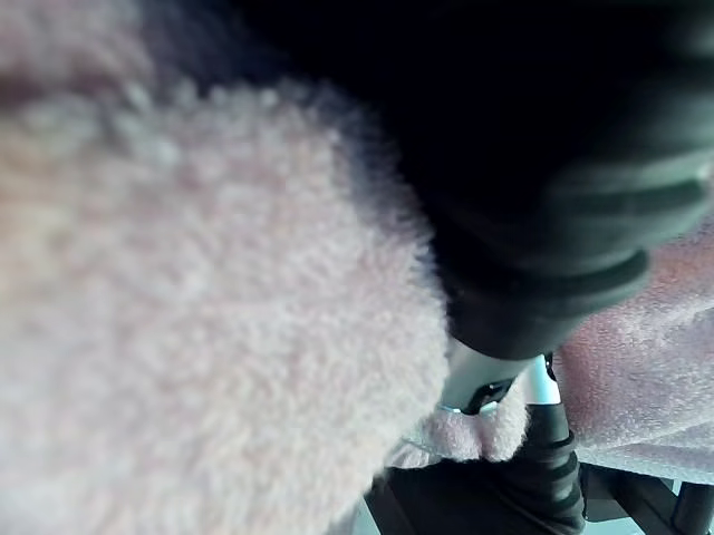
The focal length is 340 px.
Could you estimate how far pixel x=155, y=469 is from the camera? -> approximately 5.0 centimeters
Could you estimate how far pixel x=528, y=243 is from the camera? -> approximately 6.4 centimeters
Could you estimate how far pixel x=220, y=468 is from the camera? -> approximately 5.7 centimeters
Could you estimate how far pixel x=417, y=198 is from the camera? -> approximately 7.2 centimeters
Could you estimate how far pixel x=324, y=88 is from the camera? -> approximately 6.1 centimeters
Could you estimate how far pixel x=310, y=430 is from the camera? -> approximately 7.1 centimeters
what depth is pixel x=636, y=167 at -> approximately 5.3 centimeters
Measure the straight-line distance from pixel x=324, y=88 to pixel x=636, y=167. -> approximately 5.3 centimeters
